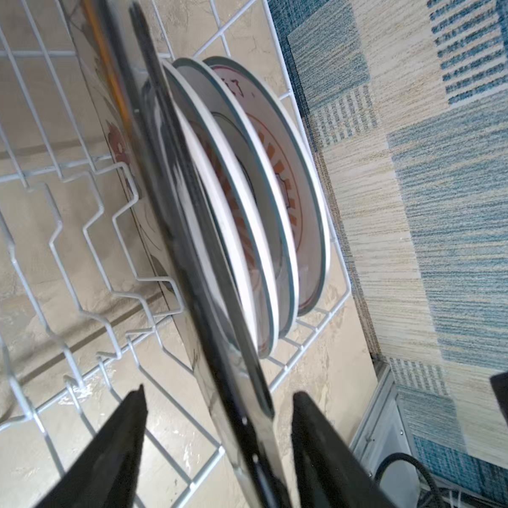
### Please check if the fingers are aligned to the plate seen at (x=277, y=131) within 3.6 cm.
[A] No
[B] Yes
[A] No

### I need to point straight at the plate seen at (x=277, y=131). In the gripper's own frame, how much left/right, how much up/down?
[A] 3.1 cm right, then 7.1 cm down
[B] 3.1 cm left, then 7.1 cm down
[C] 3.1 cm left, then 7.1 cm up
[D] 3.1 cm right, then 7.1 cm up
[D] 3.1 cm right, then 7.1 cm up

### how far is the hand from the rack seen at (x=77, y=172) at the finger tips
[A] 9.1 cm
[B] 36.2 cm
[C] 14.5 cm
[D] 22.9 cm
[D] 22.9 cm

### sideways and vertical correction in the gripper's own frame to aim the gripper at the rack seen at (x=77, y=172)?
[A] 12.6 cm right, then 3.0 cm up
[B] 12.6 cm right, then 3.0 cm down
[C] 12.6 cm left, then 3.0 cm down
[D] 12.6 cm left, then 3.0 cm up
[D] 12.6 cm left, then 3.0 cm up

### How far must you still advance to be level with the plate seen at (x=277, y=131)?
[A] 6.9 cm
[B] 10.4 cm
[B] 10.4 cm

